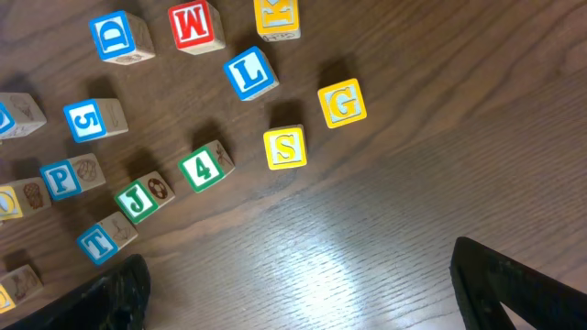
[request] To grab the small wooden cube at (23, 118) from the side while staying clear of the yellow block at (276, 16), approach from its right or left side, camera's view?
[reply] left
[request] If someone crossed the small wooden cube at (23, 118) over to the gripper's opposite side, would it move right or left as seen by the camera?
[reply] right
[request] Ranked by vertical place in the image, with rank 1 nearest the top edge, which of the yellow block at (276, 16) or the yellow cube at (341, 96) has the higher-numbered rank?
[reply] the yellow cube
